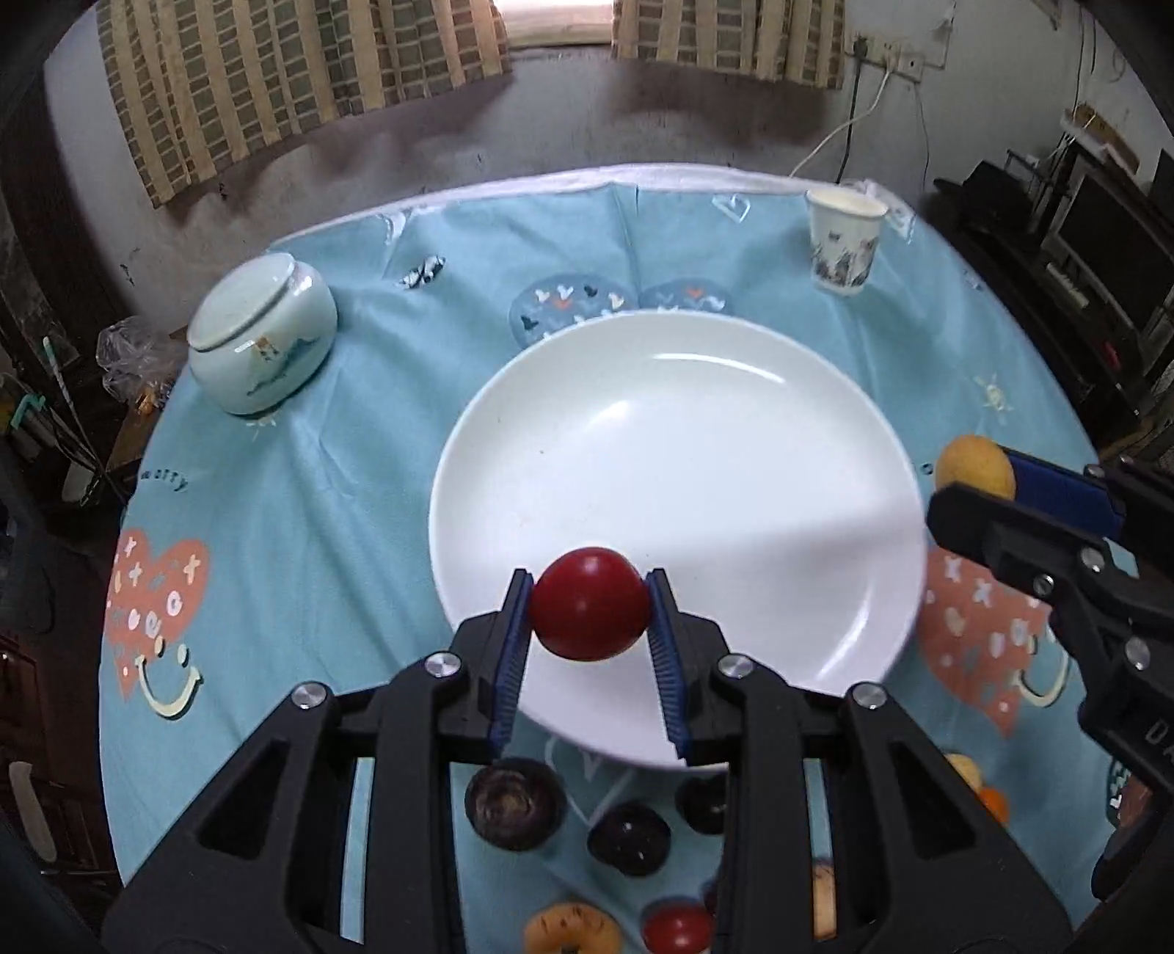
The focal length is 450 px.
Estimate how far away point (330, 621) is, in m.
0.21
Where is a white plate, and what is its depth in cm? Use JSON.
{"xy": [706, 448], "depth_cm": 25.1}
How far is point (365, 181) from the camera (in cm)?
76.6
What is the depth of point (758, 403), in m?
0.26
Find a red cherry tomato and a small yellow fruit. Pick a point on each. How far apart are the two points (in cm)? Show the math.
Red cherry tomato: pixel (588, 604), depth ~ 10.2 cm
Small yellow fruit: pixel (972, 452), depth ~ 8.3 cm
Difference in the image plane ~ 10.4 cm
Depth difference = 10.2 - 8.3 = 1.9 cm
Total distance = sqrt(difference in the image plane**2 + depth difference**2) = sqrt(10.4**2 + 1.9**2) = 10.6 cm
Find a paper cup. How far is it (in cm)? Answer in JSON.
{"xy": [845, 220], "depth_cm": 27.4}
